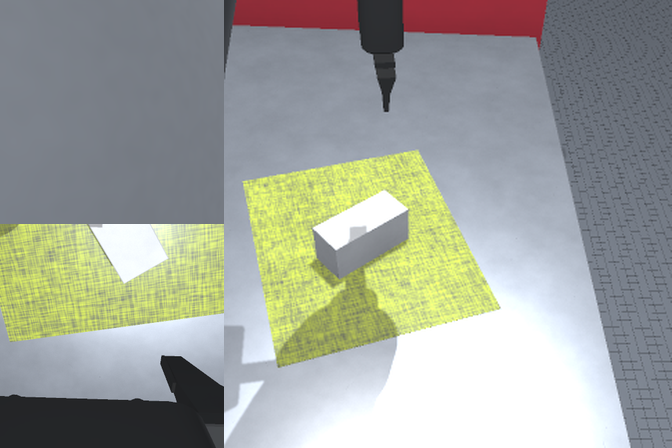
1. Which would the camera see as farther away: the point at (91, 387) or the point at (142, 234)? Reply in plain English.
Looks like the point at (91, 387).
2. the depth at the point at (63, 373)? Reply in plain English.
Roughly 443 mm from the viewpoint.
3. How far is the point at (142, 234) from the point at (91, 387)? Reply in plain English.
I'd say 212 mm.
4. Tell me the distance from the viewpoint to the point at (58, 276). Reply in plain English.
The depth is 388 mm.
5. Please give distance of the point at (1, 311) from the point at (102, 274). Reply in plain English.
They're about 124 mm apart.
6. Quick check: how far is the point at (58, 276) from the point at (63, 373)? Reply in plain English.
Close to 125 mm.
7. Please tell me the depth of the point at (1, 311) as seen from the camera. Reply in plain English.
Roughly 401 mm.
